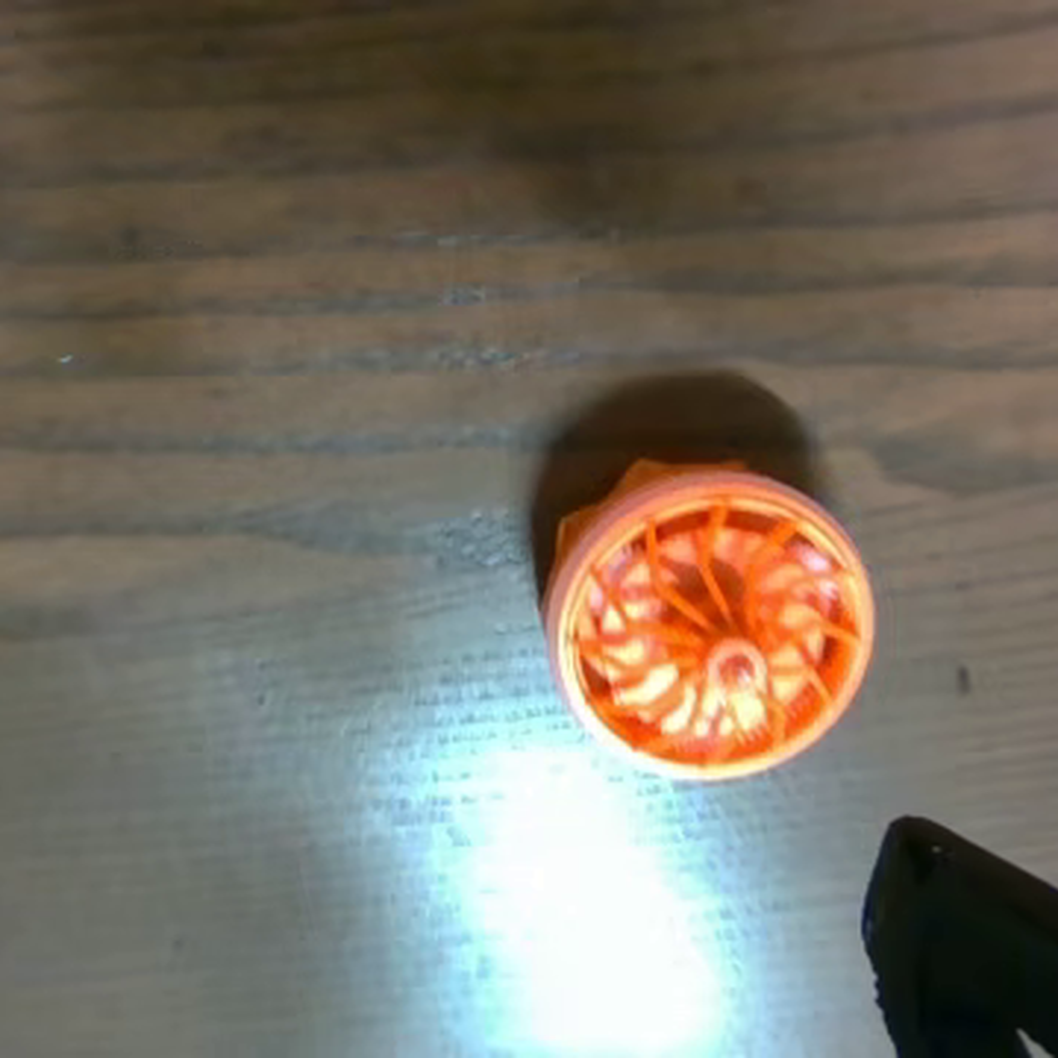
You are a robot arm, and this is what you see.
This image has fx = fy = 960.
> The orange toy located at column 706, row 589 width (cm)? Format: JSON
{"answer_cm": 5.1}
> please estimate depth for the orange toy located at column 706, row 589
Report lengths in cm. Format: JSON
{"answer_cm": 15.0}
